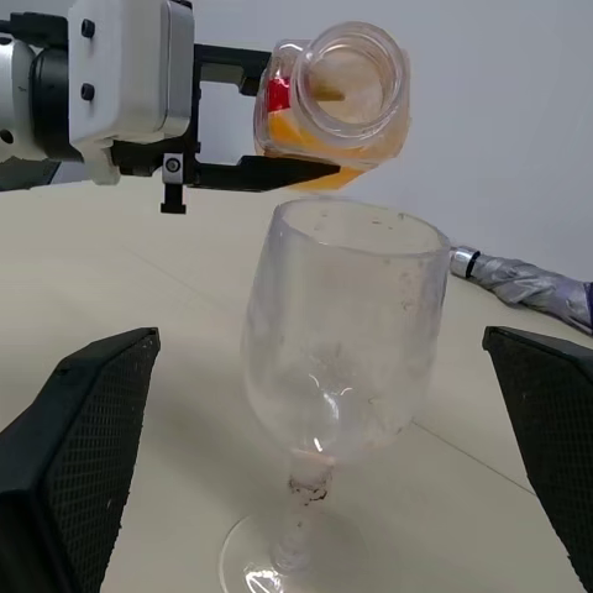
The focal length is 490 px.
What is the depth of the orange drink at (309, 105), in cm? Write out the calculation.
Real size ≈ 5.8 cm
Edge pixels: (255, 105), (409, 105)
Size in the image = 409 - 255 = 154 px
Distance from the camera = focal length × real size / size in the image = 490 × 5.8 / 154 = 18.5 cm
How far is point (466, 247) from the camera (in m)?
0.579
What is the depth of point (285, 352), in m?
0.160
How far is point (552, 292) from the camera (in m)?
0.509
